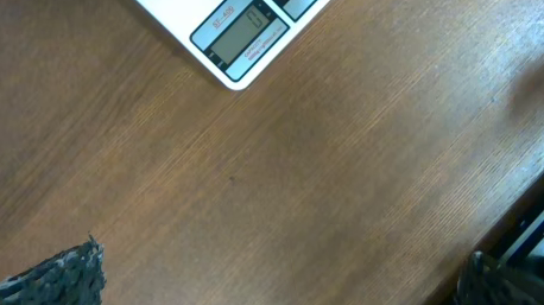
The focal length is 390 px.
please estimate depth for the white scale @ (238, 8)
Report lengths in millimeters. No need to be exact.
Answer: approximately 326 mm
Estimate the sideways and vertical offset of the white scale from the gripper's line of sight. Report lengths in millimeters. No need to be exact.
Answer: 43 mm to the left, 24 mm up
